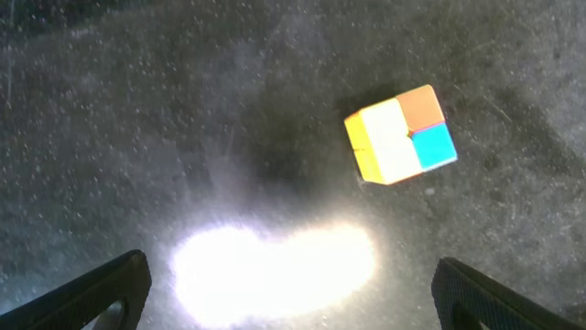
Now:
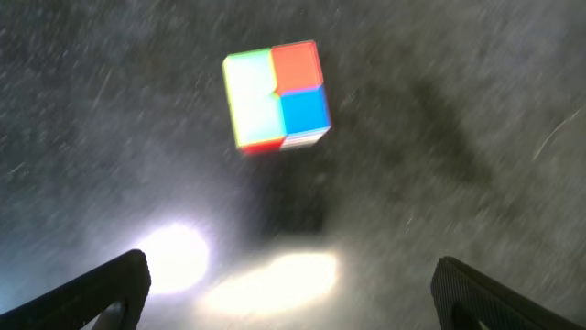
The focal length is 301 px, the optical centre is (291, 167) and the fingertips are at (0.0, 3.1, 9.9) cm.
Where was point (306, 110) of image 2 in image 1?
[436, 144]
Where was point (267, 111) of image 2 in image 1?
[405, 152]
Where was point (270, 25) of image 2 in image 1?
[364, 63]
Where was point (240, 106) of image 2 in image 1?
[381, 152]
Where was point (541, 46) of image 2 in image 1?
out of view
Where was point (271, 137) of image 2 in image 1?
[411, 174]
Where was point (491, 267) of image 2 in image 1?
out of view
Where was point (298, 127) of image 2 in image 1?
[431, 161]
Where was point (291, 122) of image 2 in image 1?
[424, 157]
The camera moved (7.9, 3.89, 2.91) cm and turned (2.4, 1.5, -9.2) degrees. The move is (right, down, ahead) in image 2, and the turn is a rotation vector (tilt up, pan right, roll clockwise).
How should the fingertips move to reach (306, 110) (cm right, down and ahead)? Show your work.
Same point in image 1: (436, 144)
Lens distortion: small
Corrected for the turn = (436, 144) rotated by (-2.4, -1.5, 9.2) degrees = (427, 179)
Shift in x = 427 - 306 = 121 px
Pixels from centre = 427 - 291 = 136 px
Depth = (focal length × move right - pixels from centre × move ahead) / shift = (301 × 7.9 - 136 × 2.91) / 121 = (2377.9 - 395.76) / 121 = 1982.14 / 121 = 16.4 cm
Right of the camera = (x - centre x) × depth / focal length = (306 - 291) × 16.4 / 301 = 0.8 cm
Down from the camera = (y - centre y) × depth / focal length = (110 - 167) × 16.4 / 301 = -3.1 cm
Offset = (right, down, depth) - fingertips = (0.8, -3.1, 16.4) - (0.0, 3.1, 9.9) = (0.8, -6.2, 6.5) cm
Between the fingers? no
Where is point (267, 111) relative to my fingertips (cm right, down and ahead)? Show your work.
Same point in image 1: (405, 152)
Lens distortion: small
Corrected for the turn = (405, 152) rotated by (-2.4, -1.5, 9.2) degrees = (396, 182)
Shift in x = 396 - 267 = 129 px
Pixels from centre = 396 - 291 = 105 px
Depth = (focal length × move right - pixels from centre × move ahead) / shift = (301 × 7.9 - 105 × 2.91) / 129 = (2377.9 - 305.55) / 129 = 2072.35 / 129 = 16.1 cm
Right of the camera = (x - centre x) × depth / focal length = (267 - 291) × 16.1 / 301 = -1.3 cm
Down from the camera = (y - centre y) × depth / focal length = (111 - 167) × 16.1 / 301 = -3.0 cm
Offset = (right, down, depth) - fingertips = (-1.3, -3.0, 16.1) - (0.0, 3.1, 9.9) = (-1.3, -6.1, 6.2) cm
Between the fingers? no
